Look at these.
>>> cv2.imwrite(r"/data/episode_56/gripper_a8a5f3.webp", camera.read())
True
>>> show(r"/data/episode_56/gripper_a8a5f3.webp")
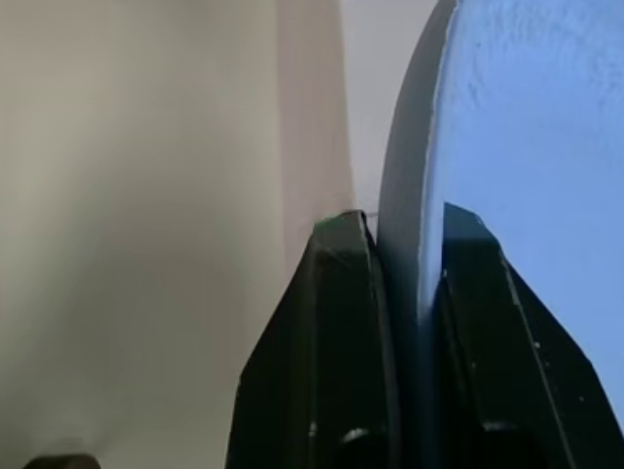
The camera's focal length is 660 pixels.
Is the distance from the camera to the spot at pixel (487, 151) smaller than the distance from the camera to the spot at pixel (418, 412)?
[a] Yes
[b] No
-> [b] No
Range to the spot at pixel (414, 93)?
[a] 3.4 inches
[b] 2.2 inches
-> [a] 3.4 inches
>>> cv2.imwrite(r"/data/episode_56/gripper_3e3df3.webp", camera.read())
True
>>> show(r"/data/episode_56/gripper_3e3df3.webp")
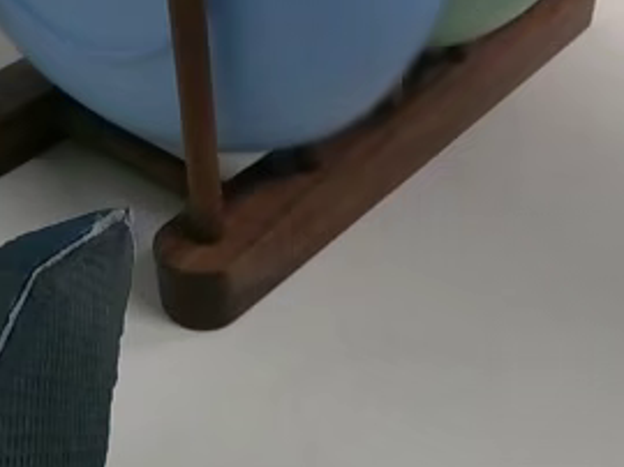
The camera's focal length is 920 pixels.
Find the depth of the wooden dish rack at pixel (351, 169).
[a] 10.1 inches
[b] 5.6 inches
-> [a] 10.1 inches
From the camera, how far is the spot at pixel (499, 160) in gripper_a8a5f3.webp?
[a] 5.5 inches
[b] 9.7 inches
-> [a] 5.5 inches
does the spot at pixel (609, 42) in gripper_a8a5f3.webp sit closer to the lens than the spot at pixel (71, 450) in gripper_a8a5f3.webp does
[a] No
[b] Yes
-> [b] Yes
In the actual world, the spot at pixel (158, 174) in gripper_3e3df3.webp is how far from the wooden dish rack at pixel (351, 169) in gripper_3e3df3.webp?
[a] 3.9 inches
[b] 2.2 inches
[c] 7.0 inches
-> [b] 2.2 inches
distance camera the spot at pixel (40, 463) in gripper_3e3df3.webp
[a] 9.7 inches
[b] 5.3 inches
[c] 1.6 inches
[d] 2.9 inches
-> [d] 2.9 inches
